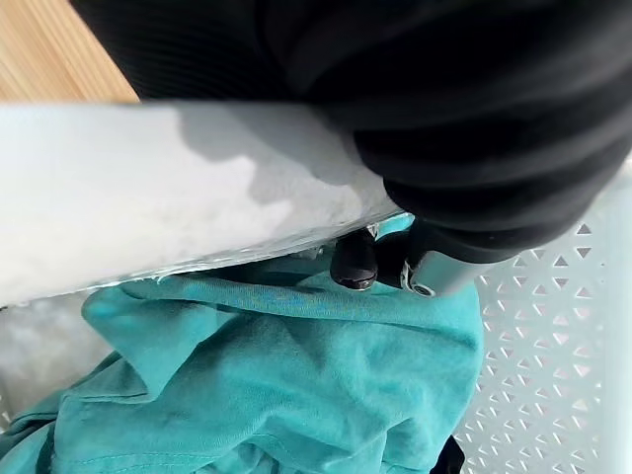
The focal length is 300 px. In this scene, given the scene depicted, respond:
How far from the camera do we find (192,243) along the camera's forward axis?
60 millimetres

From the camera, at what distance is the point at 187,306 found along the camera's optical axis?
111 millimetres

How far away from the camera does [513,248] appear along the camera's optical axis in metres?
0.072

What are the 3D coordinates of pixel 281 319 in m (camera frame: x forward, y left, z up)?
(0.120, 0.017, -0.029)

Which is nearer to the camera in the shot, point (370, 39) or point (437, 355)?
point (370, 39)

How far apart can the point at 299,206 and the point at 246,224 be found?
12 mm

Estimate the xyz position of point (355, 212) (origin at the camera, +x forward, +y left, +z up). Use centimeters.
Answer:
(7.6, -0.8, 0.9)

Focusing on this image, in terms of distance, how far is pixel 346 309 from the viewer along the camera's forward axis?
0.381 ft

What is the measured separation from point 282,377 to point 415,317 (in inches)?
2.28

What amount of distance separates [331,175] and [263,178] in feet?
0.050

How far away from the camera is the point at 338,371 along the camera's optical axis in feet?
0.382

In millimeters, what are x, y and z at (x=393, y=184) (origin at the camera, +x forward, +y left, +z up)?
(68, -16, 14)

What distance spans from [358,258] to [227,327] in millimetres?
60

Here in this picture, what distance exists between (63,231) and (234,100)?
42 millimetres

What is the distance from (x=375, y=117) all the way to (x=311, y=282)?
0.079 meters

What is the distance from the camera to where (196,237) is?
59 millimetres

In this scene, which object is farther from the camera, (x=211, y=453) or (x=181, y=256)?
(x=211, y=453)

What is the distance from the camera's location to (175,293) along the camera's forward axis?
0.110m

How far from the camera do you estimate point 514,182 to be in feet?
0.177

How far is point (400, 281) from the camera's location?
0.354 ft

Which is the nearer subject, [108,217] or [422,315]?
[108,217]
